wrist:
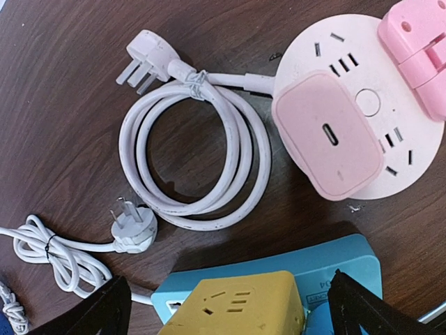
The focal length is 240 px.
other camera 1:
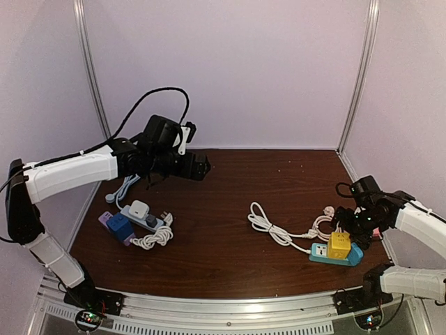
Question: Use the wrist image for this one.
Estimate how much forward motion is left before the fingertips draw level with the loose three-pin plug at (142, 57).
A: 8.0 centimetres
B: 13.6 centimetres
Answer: A

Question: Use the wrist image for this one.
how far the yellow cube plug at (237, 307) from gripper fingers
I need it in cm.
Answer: 0.8 centimetres

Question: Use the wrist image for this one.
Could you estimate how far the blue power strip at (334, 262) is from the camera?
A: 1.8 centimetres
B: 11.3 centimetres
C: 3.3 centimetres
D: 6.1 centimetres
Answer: B

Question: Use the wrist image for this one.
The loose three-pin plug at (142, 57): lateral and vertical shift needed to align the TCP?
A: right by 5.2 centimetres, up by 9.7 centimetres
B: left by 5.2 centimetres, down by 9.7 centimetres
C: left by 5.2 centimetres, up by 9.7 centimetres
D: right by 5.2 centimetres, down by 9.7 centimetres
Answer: C

